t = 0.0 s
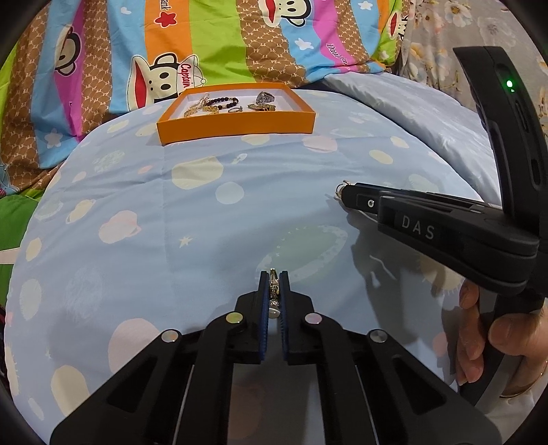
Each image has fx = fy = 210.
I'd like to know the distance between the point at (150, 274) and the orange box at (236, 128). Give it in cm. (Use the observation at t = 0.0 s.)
20.1 cm
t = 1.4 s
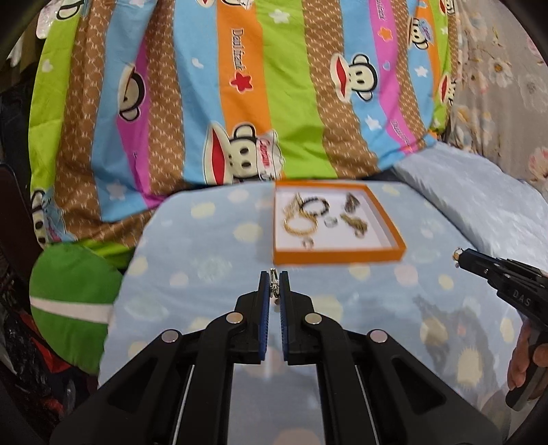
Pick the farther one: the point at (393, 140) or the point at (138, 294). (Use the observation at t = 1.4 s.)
The point at (393, 140)
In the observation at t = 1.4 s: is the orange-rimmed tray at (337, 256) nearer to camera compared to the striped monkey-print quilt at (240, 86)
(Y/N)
Y
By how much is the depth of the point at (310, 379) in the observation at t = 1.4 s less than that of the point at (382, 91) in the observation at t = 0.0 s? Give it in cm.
24.6 cm
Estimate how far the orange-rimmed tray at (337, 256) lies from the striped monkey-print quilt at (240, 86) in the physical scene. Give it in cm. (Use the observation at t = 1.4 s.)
49.7 cm
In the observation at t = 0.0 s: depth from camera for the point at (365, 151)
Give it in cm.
24.8 cm
